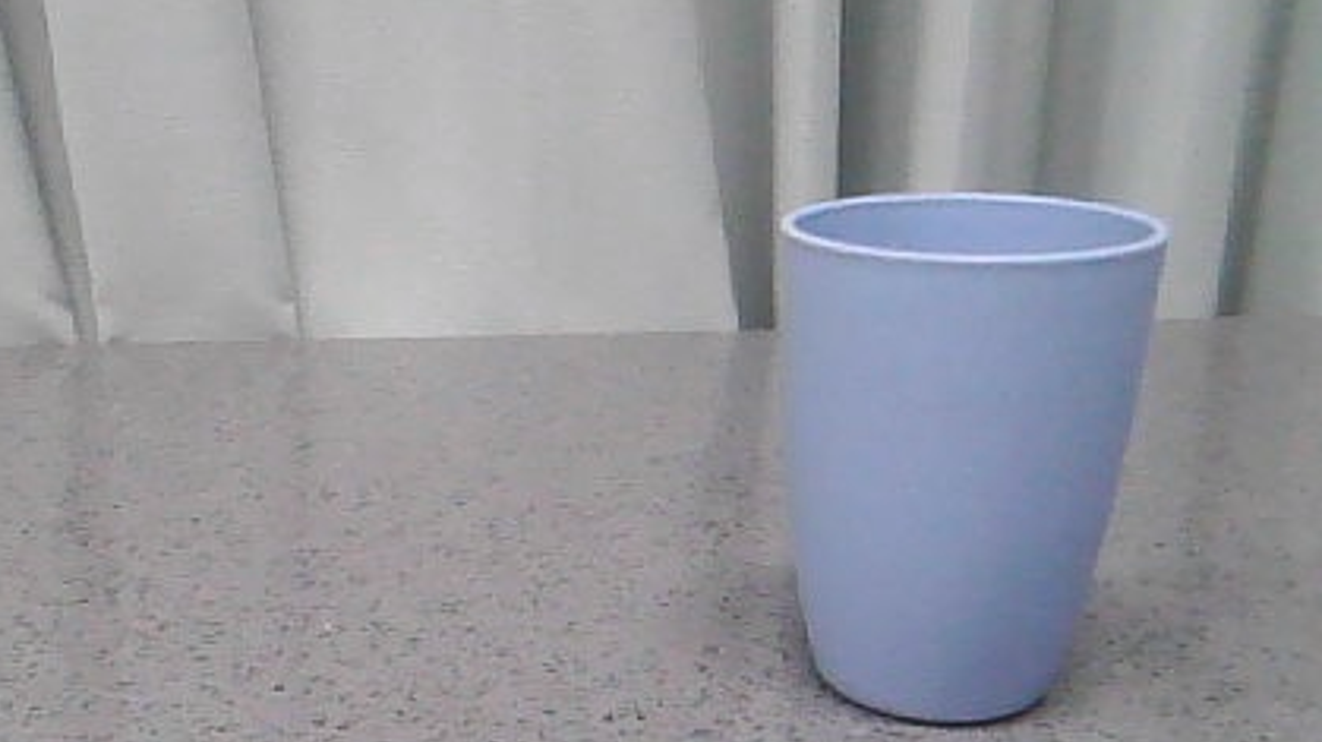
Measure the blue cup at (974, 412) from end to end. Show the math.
Real size ~ 12.1 cm
Edge pixels: (974, 194), (974, 724)
Size in pixels = 724 - 194 = 530 px
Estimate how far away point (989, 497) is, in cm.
31.0
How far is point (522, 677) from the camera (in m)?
0.37
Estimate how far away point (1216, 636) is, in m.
0.38
